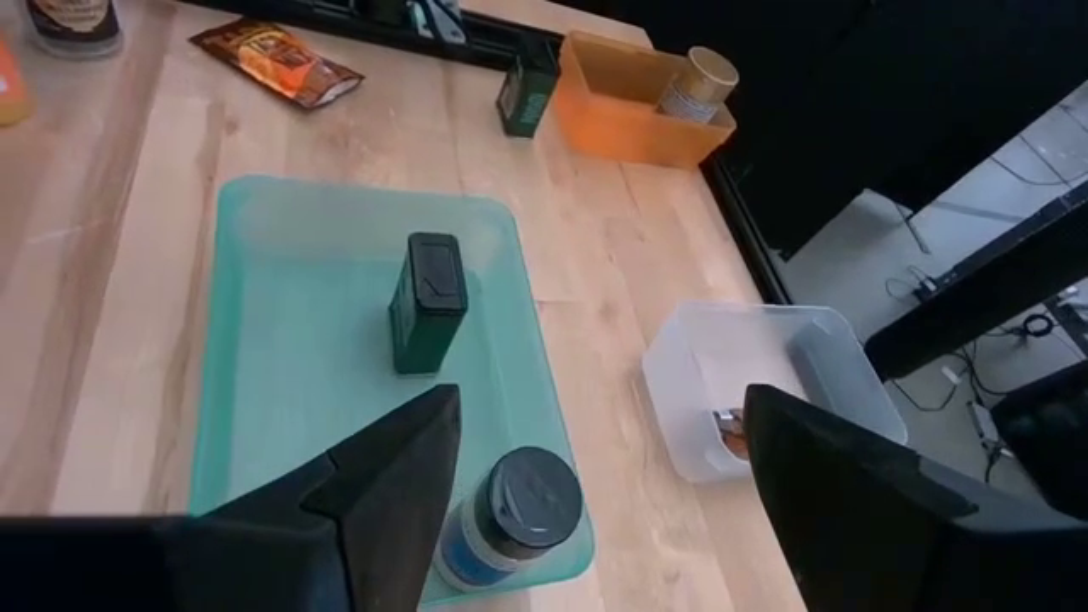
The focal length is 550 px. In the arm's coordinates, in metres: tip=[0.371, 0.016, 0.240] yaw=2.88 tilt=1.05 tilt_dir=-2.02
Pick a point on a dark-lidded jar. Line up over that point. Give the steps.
Dark-lidded jar: at (517, 509)
Spot straight below the gripper: (424, 609)
Gap right in the image ≈ 0.020 m
Gap up in the image ≈ 0.023 m
Image right, in the arm's axes = (cos(yaw), sin(yaw)) = (cos(2.88), sin(2.88)) = (-0.966, 0.259)
Image up, in the arm's axes = (-sin(yaw), cos(yaw)) = (-0.259, -0.966)
Move = gap right · image right + gap up · image up = 0.020 · (-0.966, 0.259) + 0.023 · (-0.259, -0.966) = (-0.025, -0.017) m
Goal = tip + move = (0.371, 0.016) + (-0.025, -0.017) = (0.346, -0.001) m
Length of the move = √((-0.025)² + (-0.017)²) = 0.030 m
Lined up before the move (within 0.02 m)? 0.030 ≥ 0.02, so no
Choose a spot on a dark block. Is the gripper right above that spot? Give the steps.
Dark block: at (425, 305)
Spot straight below the gripper: (424, 609)
Gap right in the image ≈ -0.031 m
Gap up in the image ≈ 0.138 m
Image right, in the arm's axes = (cos(yaw), sin(yaw)) = (cos(2.88), sin(2.88)) = (-0.966, 0.259)
Image up, in the arm's axes = (-sin(yaw), cos(yaw)) = (-0.259, -0.966)
Move = gap right · image right + gap up · image up = -0.031 · (-0.966, 0.259) + 0.138 · (-0.259, -0.966) = (-0.006, -0.141) m
Goal = tip + move = (0.371, 0.016) + (-0.006, -0.141) = (0.365, -0.125) m
Length of the move = √((-0.006)² + (-0.141)²) = 0.141 m
Lined up (within 0.02 m)? 0.141 ≥ 0.02, so no
